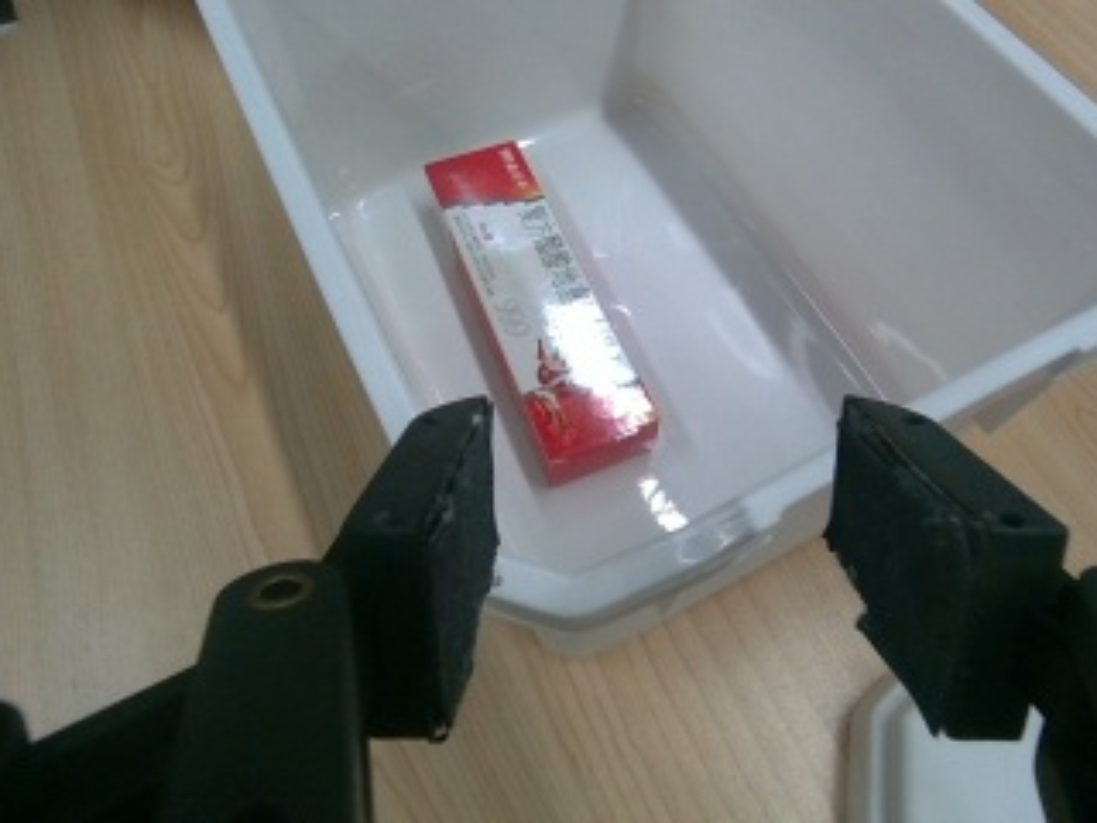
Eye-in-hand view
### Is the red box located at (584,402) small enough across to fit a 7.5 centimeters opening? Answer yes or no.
yes

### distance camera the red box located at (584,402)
The depth is 25.3 centimeters.

